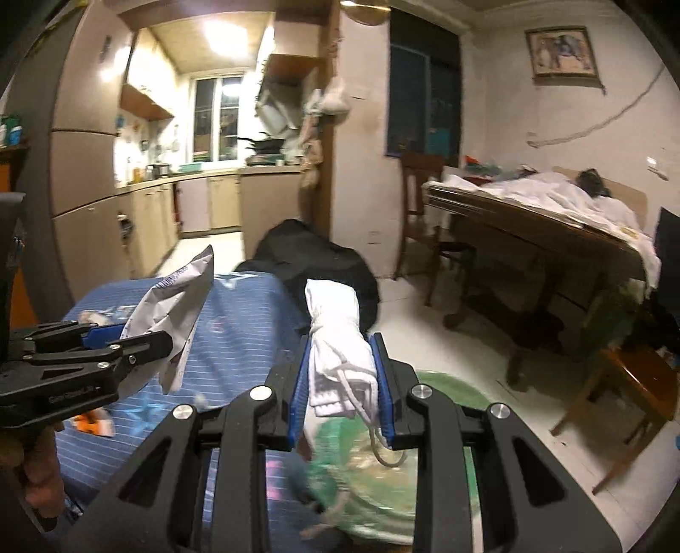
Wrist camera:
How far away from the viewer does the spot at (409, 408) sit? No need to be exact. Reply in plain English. The camera sees the spot at (409, 408) at a depth of 3 in.
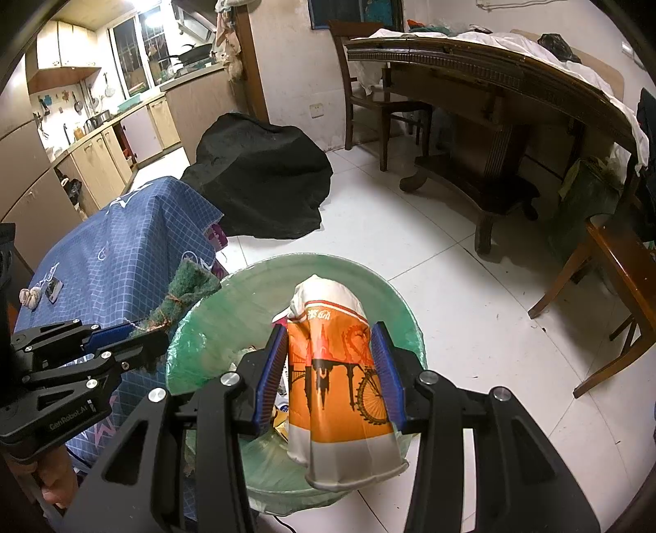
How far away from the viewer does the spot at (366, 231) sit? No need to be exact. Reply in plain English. The camera sees the spot at (366, 231) at a depth of 40 in.
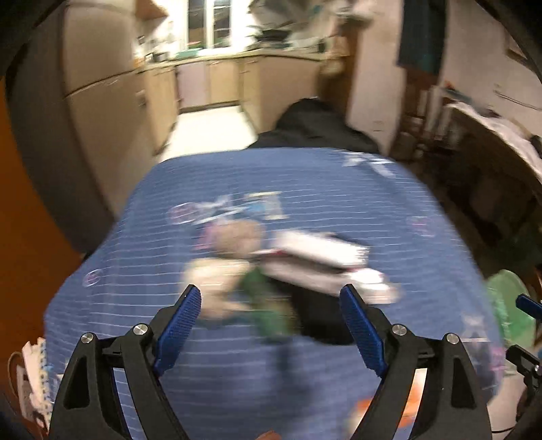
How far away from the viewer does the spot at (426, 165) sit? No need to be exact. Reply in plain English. The camera sees the spot at (426, 165) at a depth of 45 in.
